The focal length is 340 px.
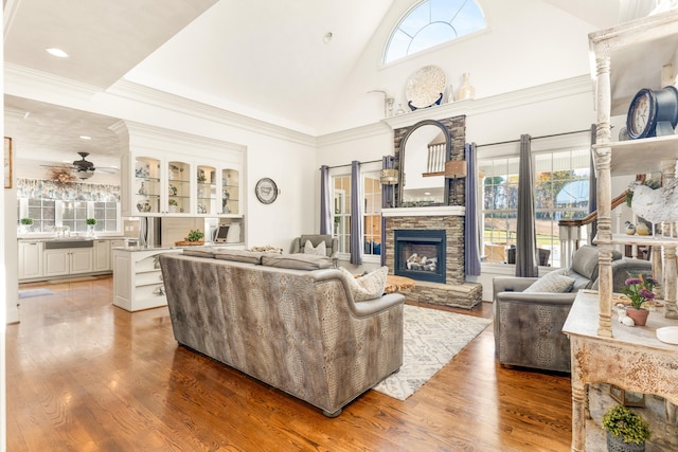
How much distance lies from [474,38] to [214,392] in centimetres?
580

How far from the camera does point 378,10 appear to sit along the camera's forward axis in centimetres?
609

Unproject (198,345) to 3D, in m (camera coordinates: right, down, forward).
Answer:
(-1.26, 1.07, 3.08)

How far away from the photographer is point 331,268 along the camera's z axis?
2.17 metres

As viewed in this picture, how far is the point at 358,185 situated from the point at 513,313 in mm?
4156

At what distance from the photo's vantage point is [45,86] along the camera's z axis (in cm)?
396

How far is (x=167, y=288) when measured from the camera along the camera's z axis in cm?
333

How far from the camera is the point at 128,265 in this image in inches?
186

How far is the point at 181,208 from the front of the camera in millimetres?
5367

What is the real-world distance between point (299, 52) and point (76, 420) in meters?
5.57

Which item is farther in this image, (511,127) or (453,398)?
(511,127)

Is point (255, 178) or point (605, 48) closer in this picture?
point (605, 48)

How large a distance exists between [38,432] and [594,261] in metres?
4.16

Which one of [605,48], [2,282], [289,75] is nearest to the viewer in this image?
[2,282]

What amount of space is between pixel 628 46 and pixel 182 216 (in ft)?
17.5

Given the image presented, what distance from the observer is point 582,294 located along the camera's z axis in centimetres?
226

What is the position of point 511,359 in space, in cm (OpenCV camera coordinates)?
(142, 110, 285)

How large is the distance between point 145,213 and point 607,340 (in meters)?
5.23

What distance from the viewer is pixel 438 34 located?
5738 mm

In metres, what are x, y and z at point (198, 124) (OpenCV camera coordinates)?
(-2.20, -1.60, 5.41)

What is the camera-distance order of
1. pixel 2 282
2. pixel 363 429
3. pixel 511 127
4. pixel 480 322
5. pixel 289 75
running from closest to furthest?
1. pixel 2 282
2. pixel 363 429
3. pixel 480 322
4. pixel 511 127
5. pixel 289 75

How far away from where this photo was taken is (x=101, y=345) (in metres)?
3.38
